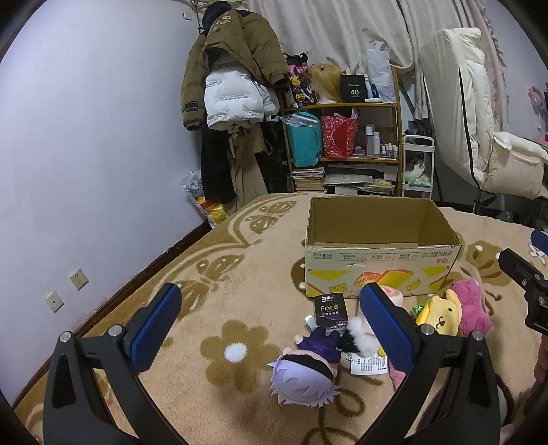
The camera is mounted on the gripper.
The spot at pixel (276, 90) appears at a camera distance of 1.024 metres.
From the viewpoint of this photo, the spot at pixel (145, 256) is 1.085 metres away.
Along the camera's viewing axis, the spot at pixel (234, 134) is 1.108 metres out.
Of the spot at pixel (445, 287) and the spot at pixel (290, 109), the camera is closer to the spot at pixel (445, 287).
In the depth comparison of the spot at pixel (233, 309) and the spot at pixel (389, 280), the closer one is the spot at pixel (389, 280).
